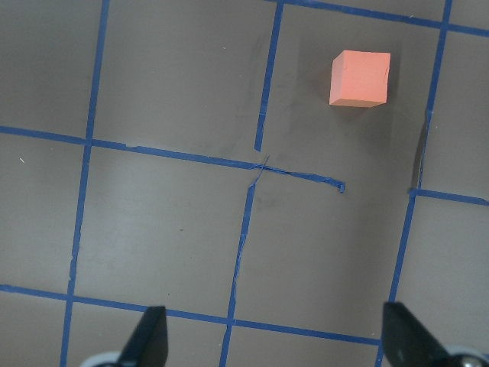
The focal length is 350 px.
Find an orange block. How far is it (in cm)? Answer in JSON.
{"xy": [361, 73], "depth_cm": 44.9}
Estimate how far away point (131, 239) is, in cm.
53.0
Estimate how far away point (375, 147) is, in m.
0.519
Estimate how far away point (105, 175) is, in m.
0.521
